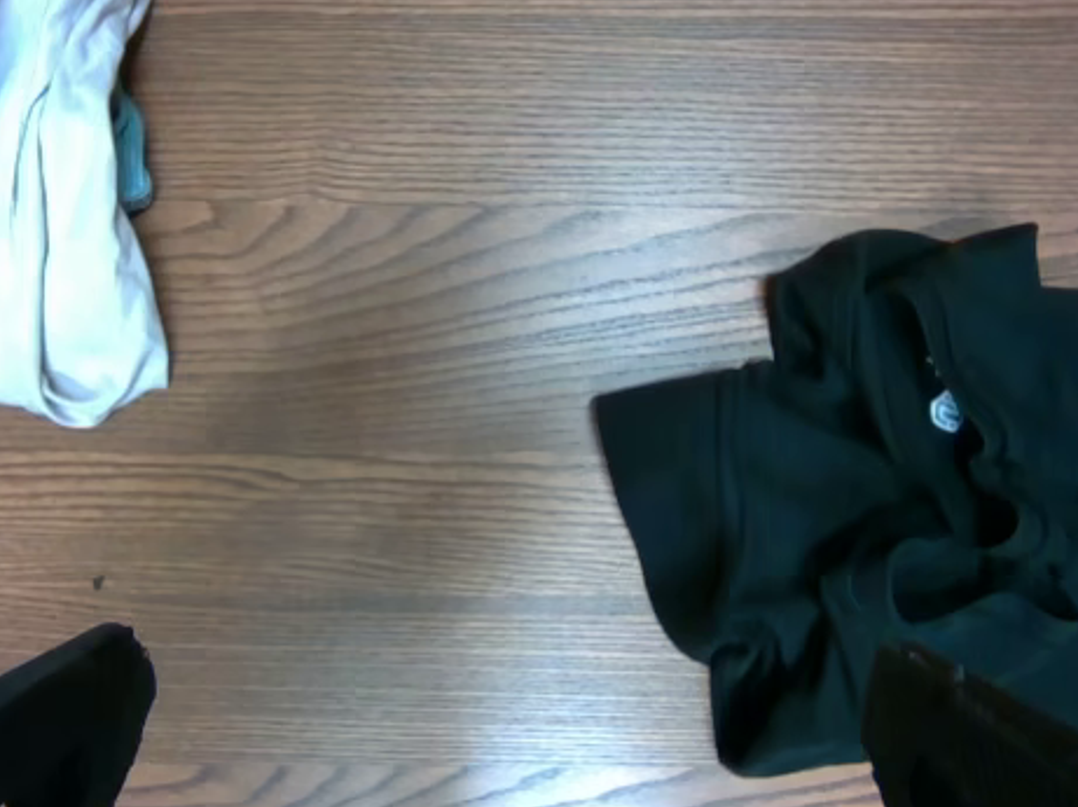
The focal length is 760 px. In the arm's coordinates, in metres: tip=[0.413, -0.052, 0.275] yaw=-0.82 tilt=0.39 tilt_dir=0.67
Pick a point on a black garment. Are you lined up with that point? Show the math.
Black garment: pixel (950, 483)
Where the gripper would land: (486, 429)
Gap right in the image ≈ 0.217 m
Gap up in the image ≈ -0.021 m
Image right, in the arm's axes = (cos(yaw), sin(yaw)) = (cos(-0.82), sin(-0.82)) = (0.682, -0.731)
Image up, in the arm's axes = (-sin(yaw), cos(yaw)) = (0.731, 0.682)
Move = gap right × image right + gap up × image up = 0.217 × (0.682, -0.731) + (-0.021) × (0.731, 0.682) = (0.133, -0.173) m
Goal = tip + move = (0.413, -0.052) + (0.133, -0.173) = (0.546, -0.225) m
Length of the move = √(0.133² + (-0.173)²) = 0.218 m
Lined up (within 0.02 m)? 0.218 ≥ 0.02, so no
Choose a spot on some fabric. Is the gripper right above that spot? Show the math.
Fabric: pixel (50, 347)
Where the gripper would land: (486, 429)
Gap right in the image ≈ -0.195 m
Gap up in the image ≈ 0.039 m
Image right, in the arm's axes = (cos(yaw), sin(yaw)) = (cos(-0.82), sin(-0.82)) = (0.682, -0.731)
Image up, in the arm's axes = (-sin(yaw), cos(yaw)) = (0.731, 0.682)
Move = gap right × image right + gap up × image up = -0.195 × (0.682, -0.731) + 0.039 × (0.731, 0.682) = (-0.104, 0.169) m
Goal = tip + move = (0.413, -0.052) + (-0.104, 0.169) = (0.309, 0.117) m
Length of the move = √((-0.104)² + 0.169²) = 0.198 m
Lined up (within 0.02 m)? 0.198 ≥ 0.02, so no
